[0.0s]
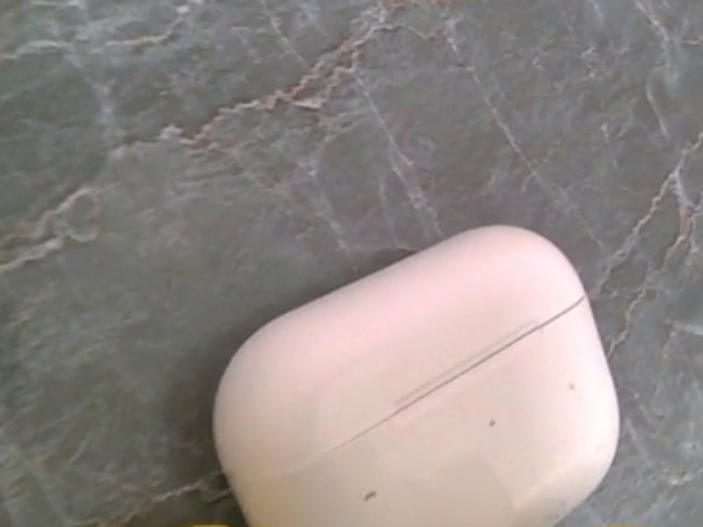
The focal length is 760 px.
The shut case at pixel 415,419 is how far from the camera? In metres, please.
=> Roughly 0.092 metres.
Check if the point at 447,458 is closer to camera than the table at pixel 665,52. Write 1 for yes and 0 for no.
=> 1
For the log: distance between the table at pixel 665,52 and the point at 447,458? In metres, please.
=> Roughly 0.112 metres.
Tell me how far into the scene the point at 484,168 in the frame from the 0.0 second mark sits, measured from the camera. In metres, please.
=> Roughly 0.130 metres.
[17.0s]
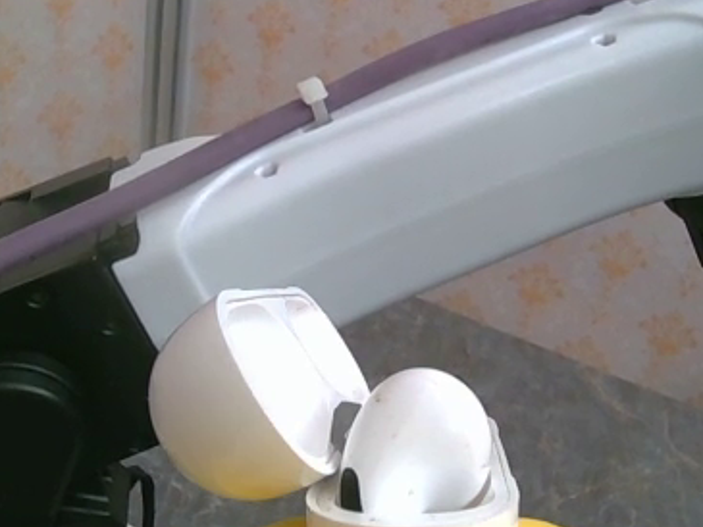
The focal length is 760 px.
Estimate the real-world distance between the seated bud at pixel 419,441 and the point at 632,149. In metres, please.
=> Roughly 0.151 metres.
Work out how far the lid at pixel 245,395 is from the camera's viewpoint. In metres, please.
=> Roughly 0.068 metres.
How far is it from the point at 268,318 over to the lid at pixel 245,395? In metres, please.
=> Roughly 0.014 metres.
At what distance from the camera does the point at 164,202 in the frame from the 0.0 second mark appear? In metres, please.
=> Roughly 0.101 metres.
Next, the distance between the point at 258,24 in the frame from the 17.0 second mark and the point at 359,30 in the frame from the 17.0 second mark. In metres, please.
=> Roughly 0.122 metres.
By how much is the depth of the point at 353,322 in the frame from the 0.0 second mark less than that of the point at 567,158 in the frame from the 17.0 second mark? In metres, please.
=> 0.104 metres.
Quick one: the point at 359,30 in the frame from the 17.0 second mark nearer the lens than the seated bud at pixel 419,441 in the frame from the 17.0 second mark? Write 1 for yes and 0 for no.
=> 0
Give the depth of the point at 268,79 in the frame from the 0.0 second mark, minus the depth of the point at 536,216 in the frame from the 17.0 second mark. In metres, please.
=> -0.090 metres.
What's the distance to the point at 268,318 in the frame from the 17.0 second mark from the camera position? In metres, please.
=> Roughly 0.080 metres.
